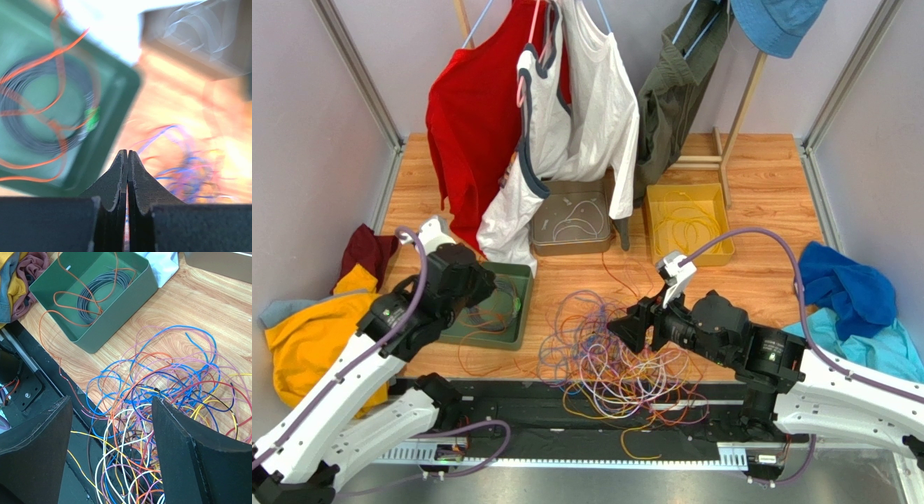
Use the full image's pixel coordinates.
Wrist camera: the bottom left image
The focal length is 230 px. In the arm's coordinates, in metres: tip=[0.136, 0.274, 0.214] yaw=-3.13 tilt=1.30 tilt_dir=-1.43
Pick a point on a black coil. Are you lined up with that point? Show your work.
Black coil: at (100, 291)
Going straight down, the gripper lands at: (171, 438)
Gap right in the picture ≈ -0.113 m
Gap up in the picture ≈ 0.301 m
Picture right, in the arm's axes = (cos(yaw), sin(yaw)) = (cos(-3.13), sin(-3.13)) = (-1.000, -0.012)
Picture up, in the arm's axes = (-sin(yaw), cos(yaw)) = (0.012, -1.000)
Move = gap right × picture right + gap up × picture up = -0.113 × (-1.000, -0.012) + 0.301 × (0.012, -1.000) = (0.117, -0.300) m
New position = tip + move = (0.136, 0.274) + (0.117, -0.300) = (0.253, -0.026) m
Length of the move = √(0.117² + (-0.300)²) = 0.322 m
Lined up (within 0.02 m)? 0.322 ≥ 0.02, so no
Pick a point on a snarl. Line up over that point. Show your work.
Snarl: at (163, 383)
Going straight down, the gripper lands at: (171, 438)
Gap right in the picture ≈ -0.003 m
Gap up in the picture ≈ 0.084 m
Picture right, in the arm's axes = (cos(yaw), sin(yaw)) = (cos(-3.13), sin(-3.13)) = (-1.000, -0.012)
Picture up, in the arm's axes = (-sin(yaw), cos(yaw)) = (0.012, -1.000)
Move = gap right × picture right + gap up × picture up = -0.003 × (-1.000, -0.012) + 0.084 × (0.012, -1.000) = (0.004, -0.084) m
New position = tip + move = (0.136, 0.274) + (0.004, -0.084) = (0.140, 0.190) m
Length of the move = √(0.004² + (-0.084)²) = 0.084 m
Already lined up (within 0.02 m)? 0.084 ≥ 0.02, so no
